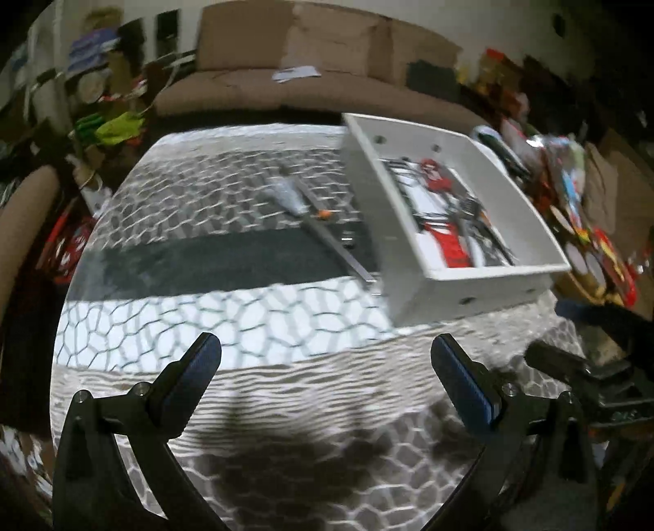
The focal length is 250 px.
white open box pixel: 482,292
